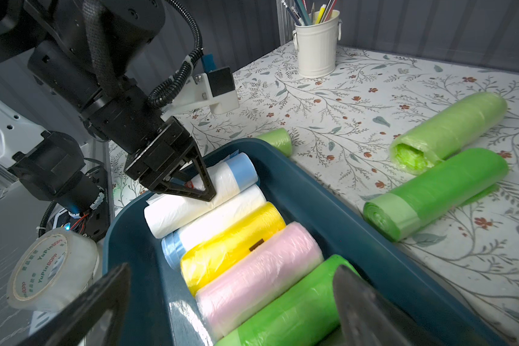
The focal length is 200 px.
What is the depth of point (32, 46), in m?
0.165
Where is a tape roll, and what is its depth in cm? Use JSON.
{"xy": [32, 294], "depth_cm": 27.9}
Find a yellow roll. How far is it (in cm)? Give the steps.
Location: (216, 254)
Edge pixels: (184, 279), (276, 209)
Size in the image = sqrt((276 - 184)**2 + (279 - 209)**2) = 116 px
Actual size ~ 12.5 cm
Depth = focal length * actual size / size in the image = 200 * 12.5 / 116 = 21.6 cm
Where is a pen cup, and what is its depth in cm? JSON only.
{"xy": [315, 39], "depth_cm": 45.5}
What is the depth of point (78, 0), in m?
0.117
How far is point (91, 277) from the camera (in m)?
0.307
